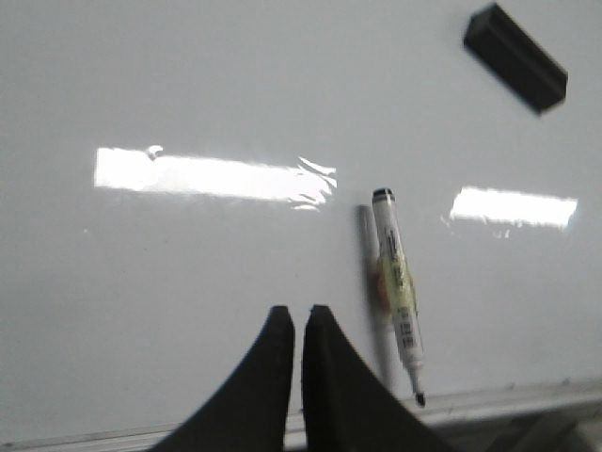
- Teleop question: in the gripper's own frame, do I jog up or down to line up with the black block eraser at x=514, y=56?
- up
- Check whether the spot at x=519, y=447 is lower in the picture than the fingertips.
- yes
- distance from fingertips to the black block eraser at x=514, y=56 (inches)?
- 17.1 in
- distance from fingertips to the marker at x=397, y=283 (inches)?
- 7.5 in
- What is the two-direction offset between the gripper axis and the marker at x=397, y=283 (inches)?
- 2.5 in right and 3.1 in down
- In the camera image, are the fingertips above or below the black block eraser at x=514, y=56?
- below
